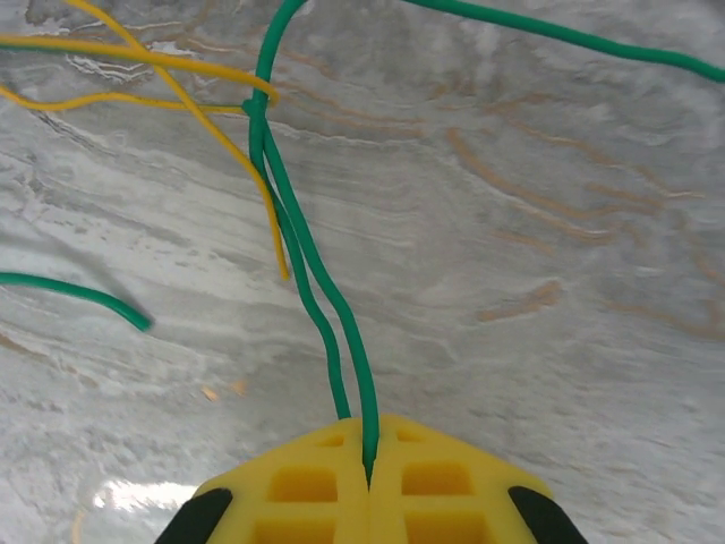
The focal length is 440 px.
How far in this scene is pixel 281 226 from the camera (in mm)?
114

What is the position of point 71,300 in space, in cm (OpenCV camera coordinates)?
(-7.6, 0.7, 11.4)

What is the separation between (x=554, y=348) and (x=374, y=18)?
3.95 inches

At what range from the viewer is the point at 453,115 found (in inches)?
4.63

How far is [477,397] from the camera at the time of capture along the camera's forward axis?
0.12 meters

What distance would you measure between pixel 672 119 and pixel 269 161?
10.9 centimetres

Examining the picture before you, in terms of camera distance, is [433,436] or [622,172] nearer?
[433,436]

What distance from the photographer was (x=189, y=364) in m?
0.11

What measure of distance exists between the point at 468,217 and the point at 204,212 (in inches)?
2.73

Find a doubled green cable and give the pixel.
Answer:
(329, 340)

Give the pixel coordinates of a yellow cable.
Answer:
[162, 60]

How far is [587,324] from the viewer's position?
0.12 m

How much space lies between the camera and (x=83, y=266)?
0.375ft

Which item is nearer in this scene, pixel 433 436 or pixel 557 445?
pixel 433 436

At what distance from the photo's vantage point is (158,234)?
4.52 inches

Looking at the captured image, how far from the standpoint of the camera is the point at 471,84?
118mm

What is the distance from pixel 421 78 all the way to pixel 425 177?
0.03m

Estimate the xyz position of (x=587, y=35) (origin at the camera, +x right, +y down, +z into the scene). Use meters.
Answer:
(0.061, -0.064, 0.119)
